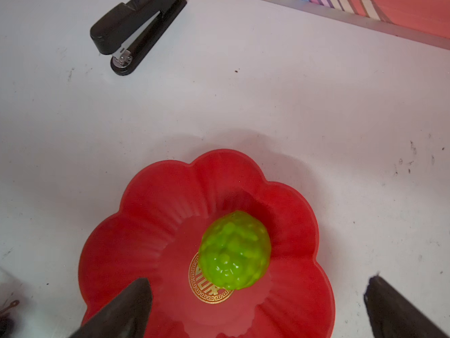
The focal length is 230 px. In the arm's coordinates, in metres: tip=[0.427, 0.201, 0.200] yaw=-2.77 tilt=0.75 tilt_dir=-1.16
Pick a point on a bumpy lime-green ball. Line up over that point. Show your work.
Bumpy lime-green ball: at (236, 242)
Where the gripper would land: (261, 257)
Gap right in the image ≈ -0.024 m
Gap up in the image ≈ 0.013 m
Image right, in the arm's axes = (cos(yaw), sin(yaw)) = (cos(-2.77), sin(-2.77)) = (-0.932, -0.363)
Image up, in the arm's axes = (-sin(yaw), cos(yaw)) = (0.363, -0.932)
Move = gap right × image right + gap up × image up = -0.024 × (-0.932, -0.363) + 0.013 × (0.363, -0.932) = (0.027, -0.003) m
Target = tip + move = (0.427, 0.201) + (0.027, -0.003) = (0.454, 0.198) m
Length of the move = √(0.027² + (-0.003)²) = 0.027 m
Lined up to begin with (within 0.02 m)? 0.027 ≥ 0.02, so no
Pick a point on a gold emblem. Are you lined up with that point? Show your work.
Gold emblem: at (211, 294)
Where the gripper would land: (261, 257)
Gap right in the image ≈ -0.060 m
Gap up in the image ≈ -0.044 m
Image right, in the arm's axes = (cos(yaw), sin(yaw)) = (cos(-2.77), sin(-2.77)) = (-0.932, -0.363)
Image up, in the arm's axes = (-sin(yaw), cos(yaw)) = (0.363, -0.932)
Move = gap right × image right + gap up × image up = -0.060 × (-0.932, -0.363) + (-0.044) × (0.363, -0.932) = (0.040, 0.063) m
Target = tip + move = (0.427, 0.201) + (0.040, 0.063) = (0.467, 0.264) m
Length of the move = √(0.040² + 0.063²) = 0.075 m
Lined up (within 0.02 m)? 0.075 ≥ 0.02, so no
